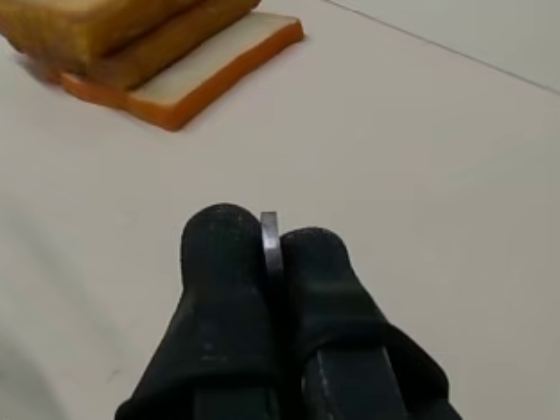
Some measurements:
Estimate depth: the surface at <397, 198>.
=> From where the picture was taken, the surface at <397, 198> is about 28.6 centimetres away.
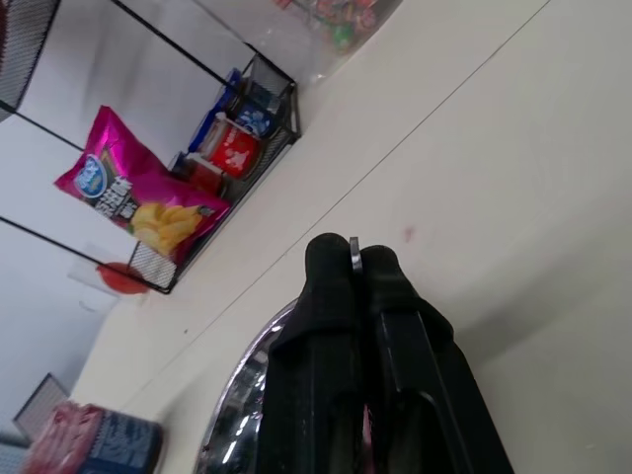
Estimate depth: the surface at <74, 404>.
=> From where the picture was taken, the surface at <74, 404> is about 28.2 centimetres away.
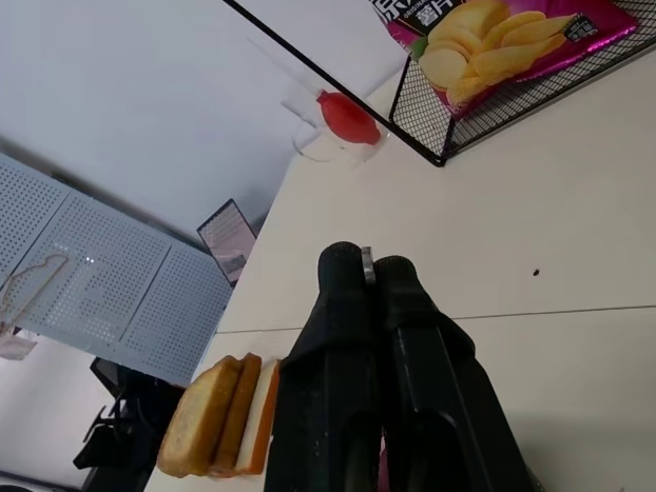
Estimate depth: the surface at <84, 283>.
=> From where the picture was taken, the surface at <84, 283> is about 137.2 centimetres away.
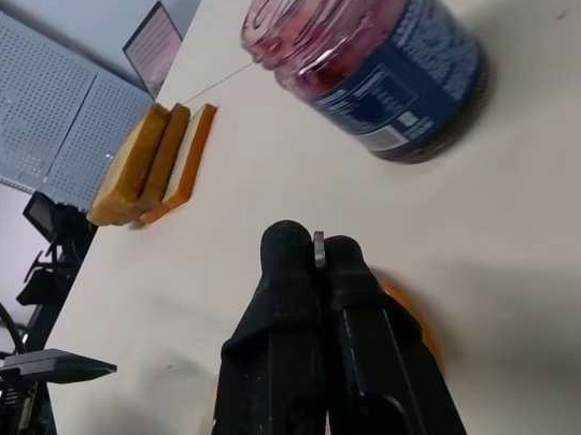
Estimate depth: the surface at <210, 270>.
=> From where the picture was taken, the surface at <210, 270> is about 28.3 centimetres away.
